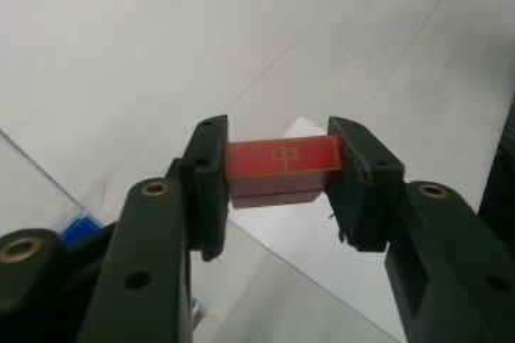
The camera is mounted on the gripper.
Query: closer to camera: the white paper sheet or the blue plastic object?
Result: the blue plastic object
